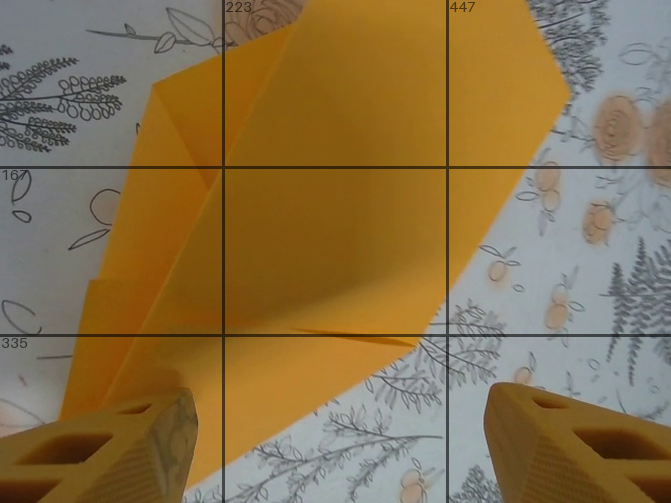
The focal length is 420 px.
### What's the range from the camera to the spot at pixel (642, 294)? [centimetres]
20.2 cm

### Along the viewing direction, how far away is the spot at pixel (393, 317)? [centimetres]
13.2 cm

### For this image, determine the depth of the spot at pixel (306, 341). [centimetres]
11.4 cm

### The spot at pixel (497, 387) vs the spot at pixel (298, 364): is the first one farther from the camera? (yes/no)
No

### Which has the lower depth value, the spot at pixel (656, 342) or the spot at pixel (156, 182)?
The spot at pixel (156, 182)

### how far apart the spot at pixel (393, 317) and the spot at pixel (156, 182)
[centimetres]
7.9 cm

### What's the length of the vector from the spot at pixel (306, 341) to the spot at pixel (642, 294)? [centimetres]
18.1 cm

